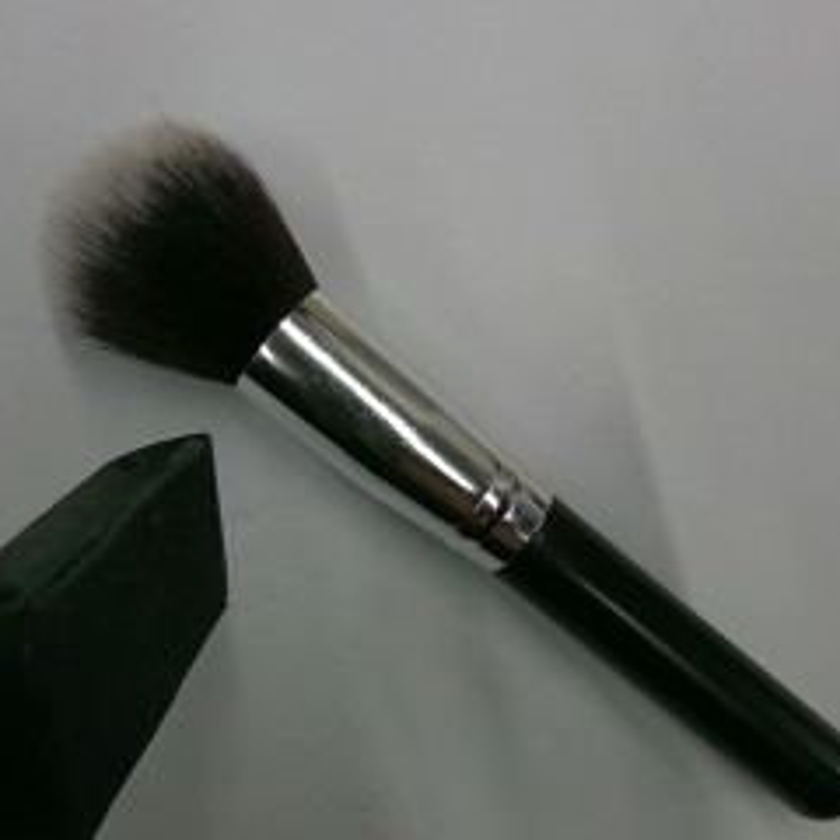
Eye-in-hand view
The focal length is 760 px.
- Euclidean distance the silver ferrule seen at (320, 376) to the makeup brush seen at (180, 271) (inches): 1.0
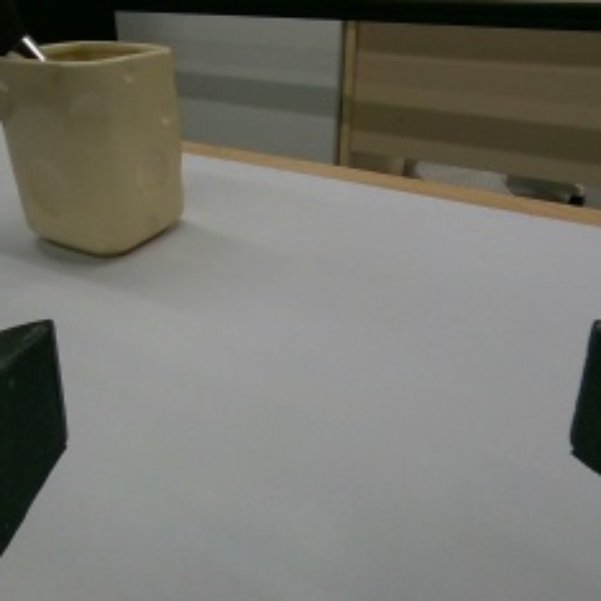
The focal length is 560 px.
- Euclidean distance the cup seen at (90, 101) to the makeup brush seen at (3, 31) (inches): 2.8
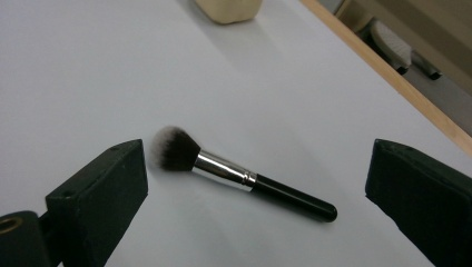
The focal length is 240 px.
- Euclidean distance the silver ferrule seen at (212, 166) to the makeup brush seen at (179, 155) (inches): 1.0
